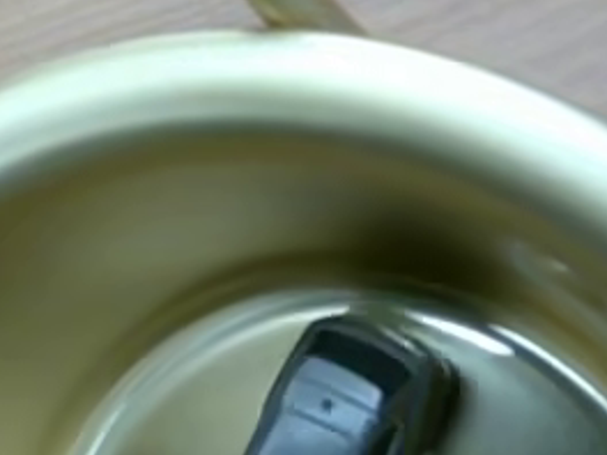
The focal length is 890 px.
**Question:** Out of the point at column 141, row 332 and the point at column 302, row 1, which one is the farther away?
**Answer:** The more distant is the point at column 141, row 332.

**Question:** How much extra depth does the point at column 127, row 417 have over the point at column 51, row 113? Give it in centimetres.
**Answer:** By about 5.7 cm.

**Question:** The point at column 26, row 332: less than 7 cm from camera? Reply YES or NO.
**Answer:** NO

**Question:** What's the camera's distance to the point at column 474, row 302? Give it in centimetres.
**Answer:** Roughly 14.4 cm.

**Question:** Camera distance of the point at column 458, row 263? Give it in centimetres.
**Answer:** I'd say 13.4 cm.

